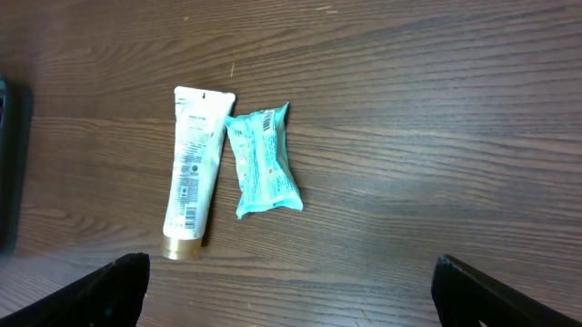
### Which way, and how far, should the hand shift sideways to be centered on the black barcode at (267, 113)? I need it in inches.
With respect to the gripper tips, the lateral displacement of the black barcode at (267, 113) is 1.0 in left.

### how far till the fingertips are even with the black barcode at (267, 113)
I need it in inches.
Along the gripper's pointing direction, the black barcode at (267, 113) lies ahead of the fingertips by 10.6 in.

